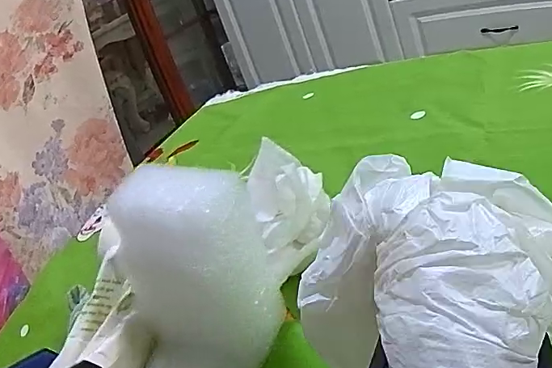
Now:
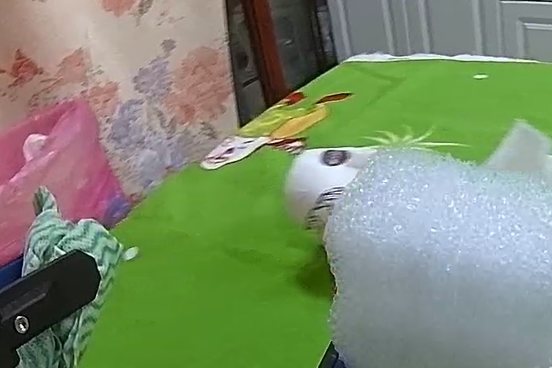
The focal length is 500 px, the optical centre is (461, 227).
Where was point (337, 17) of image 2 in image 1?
[239, 50]
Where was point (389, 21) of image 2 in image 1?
[288, 44]
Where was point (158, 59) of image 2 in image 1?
[51, 140]
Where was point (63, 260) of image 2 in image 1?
moved
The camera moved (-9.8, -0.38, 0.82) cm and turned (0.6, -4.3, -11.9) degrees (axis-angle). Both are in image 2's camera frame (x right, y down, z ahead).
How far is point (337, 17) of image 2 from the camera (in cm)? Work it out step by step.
Same point in image 1: (239, 50)
Lens distortion: too large to triangulate
Estimated depth ≈ 191.4 cm
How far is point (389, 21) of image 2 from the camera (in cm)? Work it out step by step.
Same point in image 1: (288, 44)
Lens distortion: too large to triangulate
Estimated depth ≈ 183.2 cm
